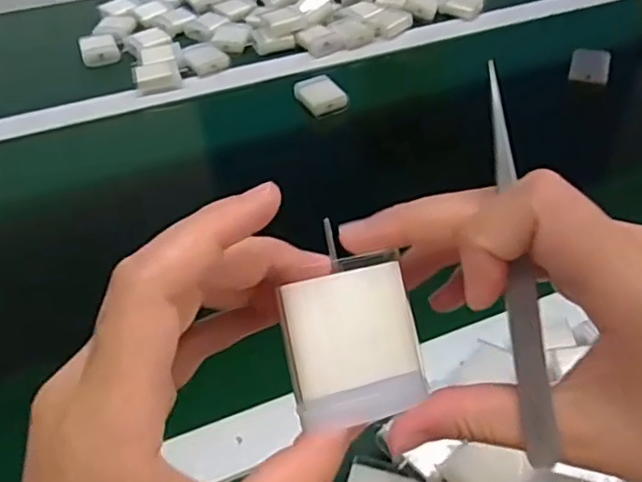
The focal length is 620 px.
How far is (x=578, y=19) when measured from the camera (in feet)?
3.218

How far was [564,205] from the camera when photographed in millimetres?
158

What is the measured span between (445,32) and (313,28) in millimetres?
176

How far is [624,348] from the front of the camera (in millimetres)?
166

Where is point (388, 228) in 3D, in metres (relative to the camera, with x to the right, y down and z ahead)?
(0.022, -0.004, 0.200)

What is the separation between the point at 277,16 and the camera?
30.03 inches

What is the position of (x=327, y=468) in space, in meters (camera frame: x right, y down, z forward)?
(0.002, 0.068, 0.187)

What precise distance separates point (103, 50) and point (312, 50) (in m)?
0.254

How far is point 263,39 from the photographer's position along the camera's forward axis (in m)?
0.759

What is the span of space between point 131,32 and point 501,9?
0.497 metres

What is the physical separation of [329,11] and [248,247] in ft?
2.166

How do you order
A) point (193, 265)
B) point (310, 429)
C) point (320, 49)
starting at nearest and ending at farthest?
1. point (193, 265)
2. point (310, 429)
3. point (320, 49)

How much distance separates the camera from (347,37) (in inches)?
29.61

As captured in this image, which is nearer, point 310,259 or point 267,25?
point 310,259

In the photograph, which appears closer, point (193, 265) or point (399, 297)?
point (193, 265)

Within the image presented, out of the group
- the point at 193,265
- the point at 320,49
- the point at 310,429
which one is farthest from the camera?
the point at 320,49

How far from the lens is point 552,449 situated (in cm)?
18.0

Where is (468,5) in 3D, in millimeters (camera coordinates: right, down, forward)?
(194, -310, 796)

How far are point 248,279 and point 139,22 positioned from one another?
723 mm

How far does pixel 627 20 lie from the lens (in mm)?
986

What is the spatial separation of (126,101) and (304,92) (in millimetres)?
209

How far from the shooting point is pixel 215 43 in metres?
0.749

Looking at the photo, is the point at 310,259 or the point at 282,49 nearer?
the point at 310,259
